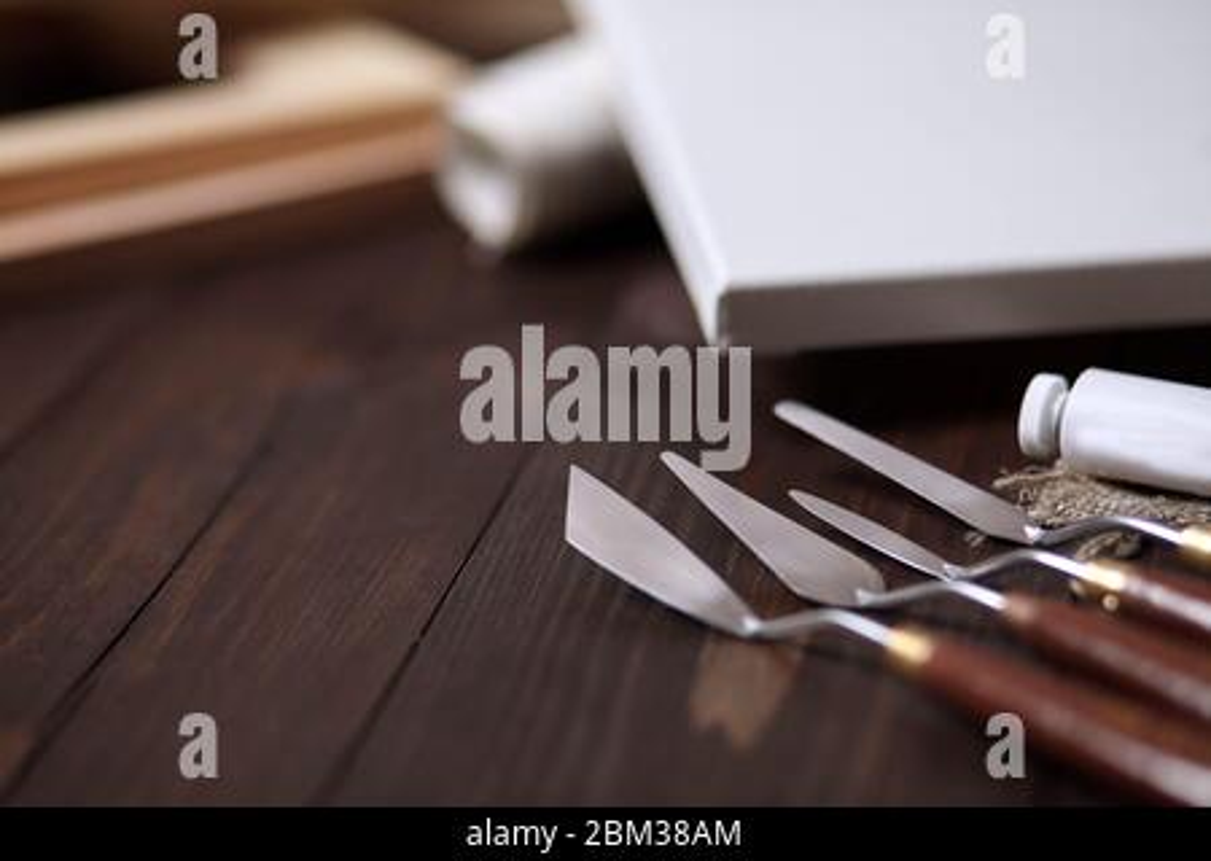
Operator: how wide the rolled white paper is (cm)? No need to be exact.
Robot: I'd estimate 7 centimeters.
